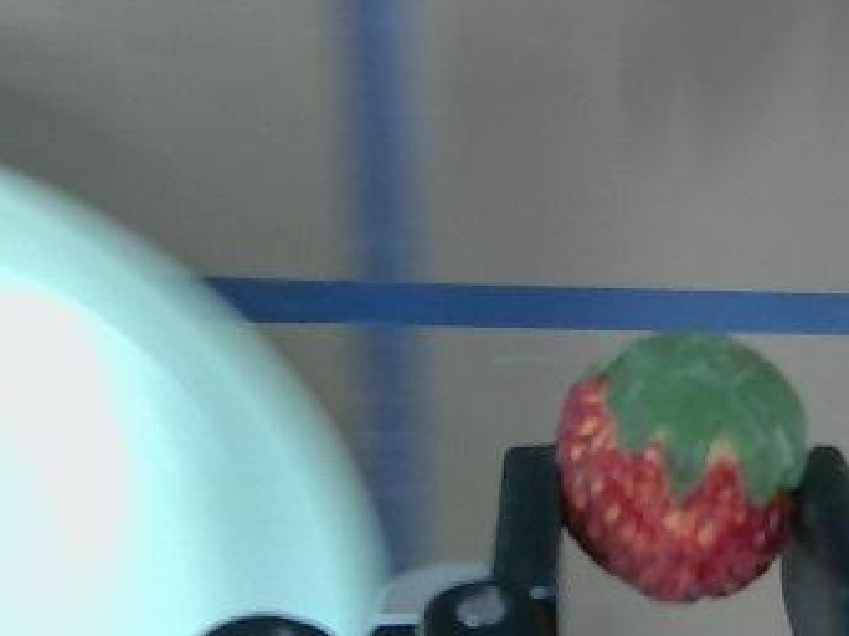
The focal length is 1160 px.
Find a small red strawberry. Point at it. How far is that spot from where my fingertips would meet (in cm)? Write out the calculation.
Where the fingertips would meet: at (676, 520), depth ~ 15.9 cm
Small red strawberry: at (681, 438), depth ~ 14.1 cm
Forward = object depth - fingertip depth = 14.1 - 15.9 = -1.8 cm
Right of the fingertips ~ -0.1 cm
Down from the fingertips ~ -1.4 cm
Distance = sqrt(forward**2 + right**2 + down**2) = sqrt((-1.8)**2 + (-0.1)**2 + (-1.4)**2) = 2.3 cm
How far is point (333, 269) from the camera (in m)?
0.228
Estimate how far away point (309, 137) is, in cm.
21.8
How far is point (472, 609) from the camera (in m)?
0.112
